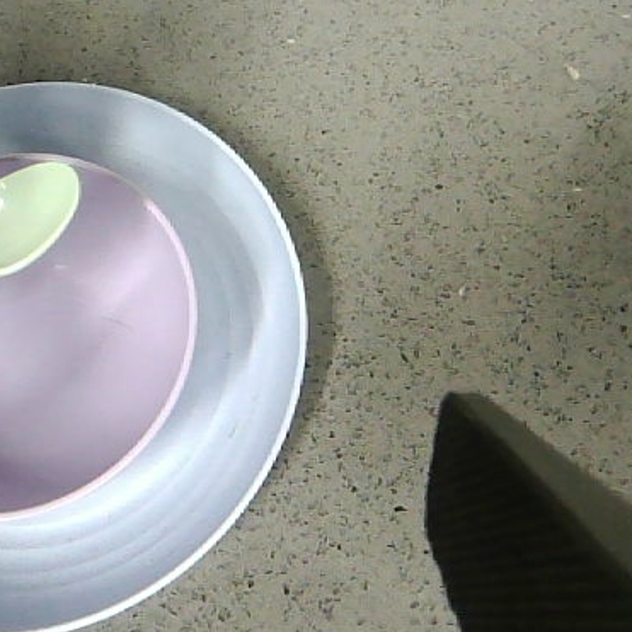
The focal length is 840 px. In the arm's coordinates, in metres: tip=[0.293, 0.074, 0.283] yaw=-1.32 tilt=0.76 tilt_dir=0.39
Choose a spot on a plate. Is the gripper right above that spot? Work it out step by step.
Plate: at (55, 569)
Where the gripper would land: (266, 524)
Error right in the image ~ -0.076 m
Error up in the image ~ -0.018 m
Image right, in the arm's axes = (cos(yaw), sin(yaw)) = (cos(-1.32), sin(-1.32)) = (0.248, -0.969)
Image up, in the arm's axes = (-sin(yaw), cos(yaw)) = (0.969, 0.248)
Move = error right * image right + error up * image up = -0.076 * (0.248, -0.969) + (-0.018) * (0.969, 0.248) = (-0.036, 0.069) m
New position = tip + move = (0.293, 0.074) + (-0.036, 0.069) = (0.257, 0.143) m
Length of the move = sqrt((-0.036)**2 + 0.069**2) = 0.078 m
Lined up (within 0.02 m)? 0.078 >= 0.02, so no
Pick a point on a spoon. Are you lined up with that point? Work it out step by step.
Spoon: at (12, 220)
Where the gripper would land: (266, 524)
Error right in the image ~ -0.080 m
Error up in the image ~ 0.091 m
Image right, in the arm's axes = (cos(yaw), sin(yaw)) = (cos(-1.32), sin(-1.32)) = (0.248, -0.969)
Image up, in the arm's axes = (-sin(yaw), cos(yaw)) = (0.969, 0.248)
Move = error right * image right + error up * image up = -0.080 * (0.248, -0.969) + 0.091 * (0.969, 0.248) = (0.068, 0.100) m
New position = tip + move = (0.293, 0.074) + (0.068, 0.100) = (0.361, 0.174) m
Length of the move = sqrt(0.068**2 + 0.100**2) = 0.121 m
Lined up (within 0.02 m)? 0.121 >= 0.02, so no
